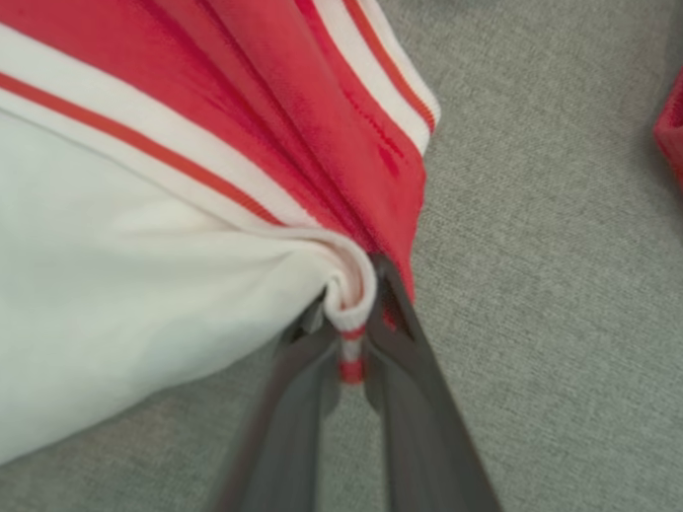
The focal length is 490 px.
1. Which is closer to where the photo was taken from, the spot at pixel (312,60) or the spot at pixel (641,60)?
spot at pixel (312,60)
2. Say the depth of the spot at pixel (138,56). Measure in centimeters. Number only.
11.4
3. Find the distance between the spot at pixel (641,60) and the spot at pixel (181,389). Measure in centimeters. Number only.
17.8
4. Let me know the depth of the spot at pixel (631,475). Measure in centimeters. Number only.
15.0
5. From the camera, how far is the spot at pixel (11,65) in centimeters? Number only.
10.9
